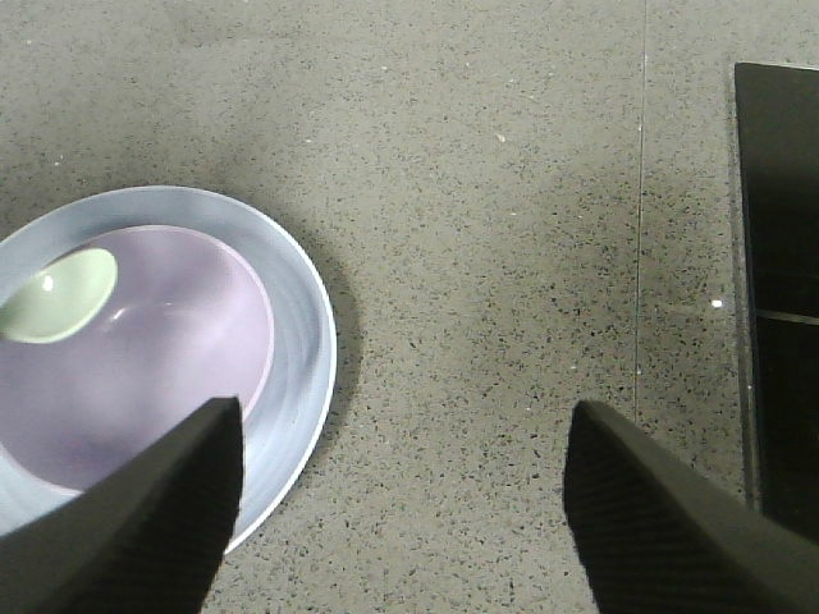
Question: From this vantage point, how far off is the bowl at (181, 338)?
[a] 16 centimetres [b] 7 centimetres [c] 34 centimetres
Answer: c

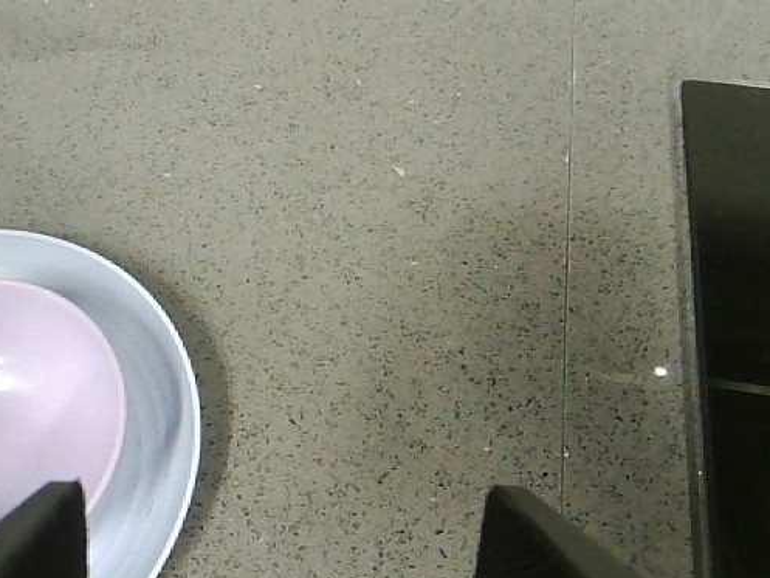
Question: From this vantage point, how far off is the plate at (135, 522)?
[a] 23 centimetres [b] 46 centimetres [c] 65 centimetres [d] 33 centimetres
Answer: d

